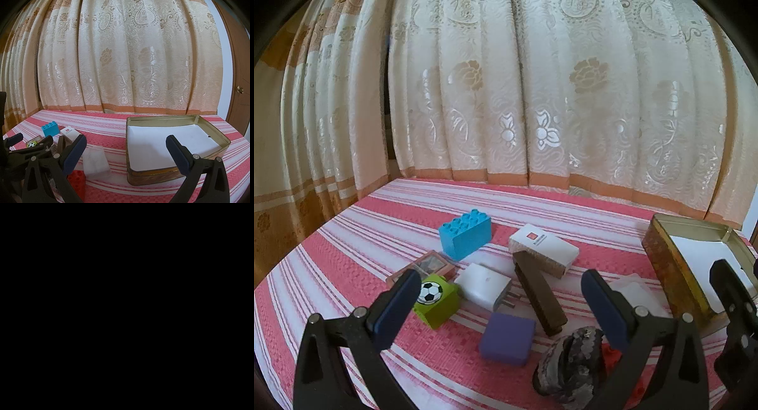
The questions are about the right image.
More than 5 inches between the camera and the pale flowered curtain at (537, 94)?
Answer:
Yes.
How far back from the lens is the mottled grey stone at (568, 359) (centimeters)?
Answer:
8.9 centimeters.
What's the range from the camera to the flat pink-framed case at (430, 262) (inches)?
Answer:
8.1 inches.
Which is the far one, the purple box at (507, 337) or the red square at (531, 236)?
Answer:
The red square.
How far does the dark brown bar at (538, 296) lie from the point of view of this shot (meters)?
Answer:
0.160 meters.
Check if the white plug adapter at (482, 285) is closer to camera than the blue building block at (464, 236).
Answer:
Yes.
